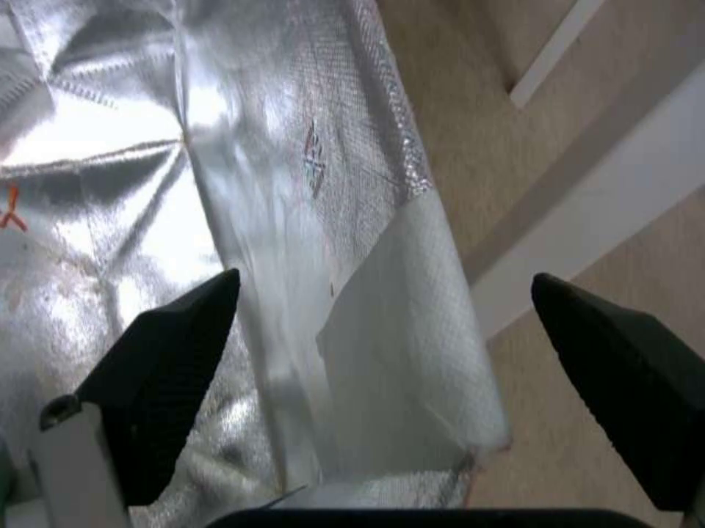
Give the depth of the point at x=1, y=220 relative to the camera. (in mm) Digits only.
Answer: 267
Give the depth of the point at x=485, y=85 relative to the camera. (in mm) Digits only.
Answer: 624
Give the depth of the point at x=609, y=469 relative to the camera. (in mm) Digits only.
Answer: 384
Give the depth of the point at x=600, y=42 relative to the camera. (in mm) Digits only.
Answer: 894
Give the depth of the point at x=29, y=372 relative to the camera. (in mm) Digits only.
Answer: 242
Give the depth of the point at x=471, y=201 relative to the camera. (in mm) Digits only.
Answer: 499
